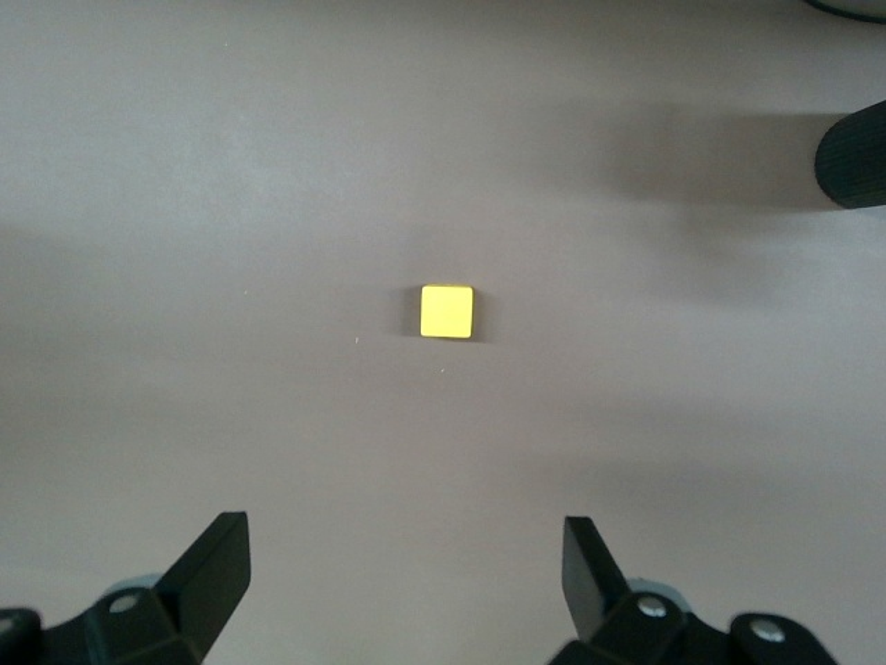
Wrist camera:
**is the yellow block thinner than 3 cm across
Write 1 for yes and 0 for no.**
0

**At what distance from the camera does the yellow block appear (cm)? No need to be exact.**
Approx. 53 cm.

